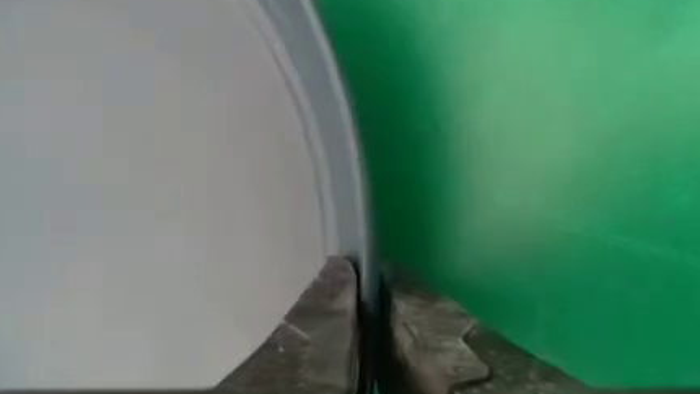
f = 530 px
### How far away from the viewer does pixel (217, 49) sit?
It's 12.3 cm away.

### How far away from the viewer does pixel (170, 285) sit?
It's 13.9 cm away.

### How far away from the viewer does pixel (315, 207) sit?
It's 11.7 cm away.

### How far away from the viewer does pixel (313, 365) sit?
It's 6.3 cm away.

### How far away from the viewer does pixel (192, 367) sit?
It's 13.7 cm away.

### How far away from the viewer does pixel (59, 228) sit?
It's 15.3 cm away.

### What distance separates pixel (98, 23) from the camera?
13.7 cm or so.

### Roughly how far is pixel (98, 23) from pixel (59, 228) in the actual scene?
6.2 cm

